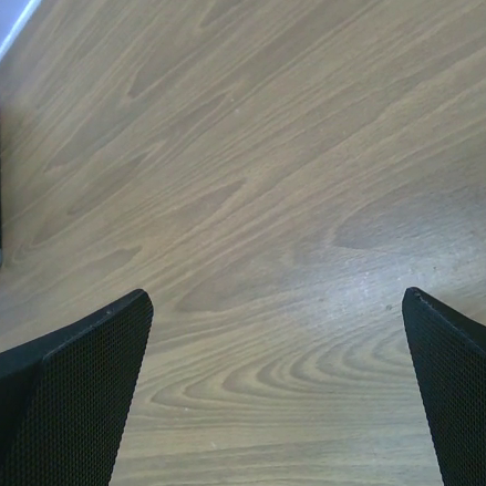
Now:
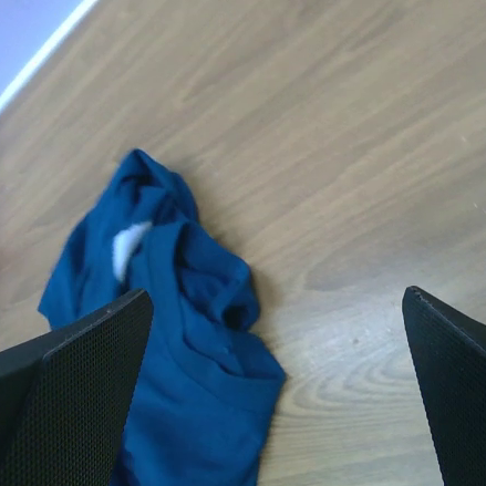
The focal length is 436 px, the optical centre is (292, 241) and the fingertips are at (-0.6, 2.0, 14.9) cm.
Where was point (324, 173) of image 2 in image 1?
[362, 112]
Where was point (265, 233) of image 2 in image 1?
[290, 180]
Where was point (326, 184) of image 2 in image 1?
[363, 125]
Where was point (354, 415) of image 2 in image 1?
[383, 387]
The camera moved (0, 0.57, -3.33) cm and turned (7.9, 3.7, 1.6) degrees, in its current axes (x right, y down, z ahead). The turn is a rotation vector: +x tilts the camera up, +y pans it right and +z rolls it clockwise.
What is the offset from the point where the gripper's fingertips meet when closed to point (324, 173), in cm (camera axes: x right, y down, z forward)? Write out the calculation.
Same point in image 1: (362, 112)
Lens distortion: small
With the camera's turn undone = (362, 112) rotated by (-7.9, -3.7, -1.6) degrees = (329, 175)
Disparity in x = 329 − 324 = 5 px, too small to triangulate
Depth by eye ≈ 29.9 cm
Right of the camera = (x − centre x) × depth ÷ focal length = (324 − 292) × 29.9 ÷ 436 = 2.2 cm
Down from the camera = (y − centre y) × depth ÷ focal length = (173 − 241) × 29.9 ÷ 436 = -4.7 cm
Offset = (right, down, depth) − fingertips = (2.2, -4.7, 29.9) − (-0.6, 2.0, 14.9) = (2.8, -6.7, 15.0) cm
Between the fingers? no
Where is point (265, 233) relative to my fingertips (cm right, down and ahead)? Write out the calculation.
Same point in image 1: (290, 180)
Lens distortion: small
With the camera's turn undone = (290, 180) rotated by (-7.9, -3.7, -1.6) degrees = (261, 241)
Disparity in y = 241 − 233 = 8 px, too small to triangulate
Depth by eye ≈ 32.0 cm
Right of the camera = (x − centre x) × depth ÷ focal length = (265 − 292) × 32.0 ÷ 436 = -2.0 cm
Down from the camera = (y − centre y) × depth ÷ focal length = (233 − 241) × 32.0 ÷ 436 = -0.6 cm
Offset = (right, down, depth) − fingertips = (-2.0, -0.6, 32.0) − (-0.6, 2.0, 14.9) = (-1.4, -2.6, 17.1) cm
Between the fingers? no
